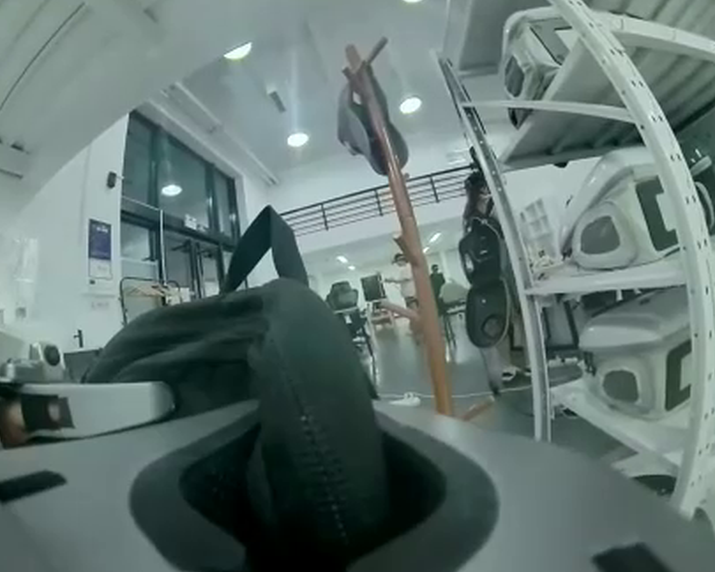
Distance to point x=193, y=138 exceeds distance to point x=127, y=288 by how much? Approximately 1.60 m.
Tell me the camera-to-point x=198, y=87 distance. Point x=198, y=87 sits about 3.34 m away.
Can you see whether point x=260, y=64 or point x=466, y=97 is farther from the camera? point x=260, y=64
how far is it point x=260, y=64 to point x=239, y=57 It's about 0.39 m.
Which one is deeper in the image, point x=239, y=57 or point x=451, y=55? Point x=239, y=57 is the more distant one.
